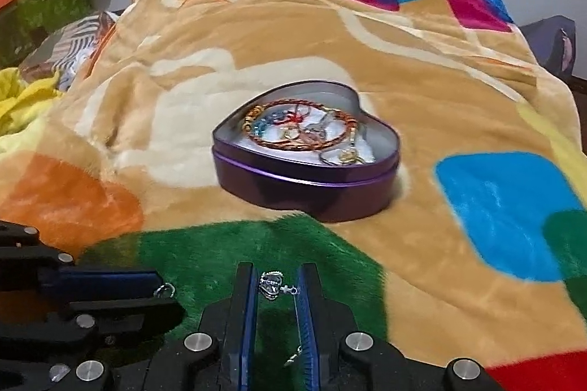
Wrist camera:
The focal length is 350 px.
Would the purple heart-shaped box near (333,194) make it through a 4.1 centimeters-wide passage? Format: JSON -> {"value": false}
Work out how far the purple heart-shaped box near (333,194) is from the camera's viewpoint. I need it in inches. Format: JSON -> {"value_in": 6.6}
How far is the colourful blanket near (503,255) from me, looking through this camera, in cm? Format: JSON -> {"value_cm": 14.6}
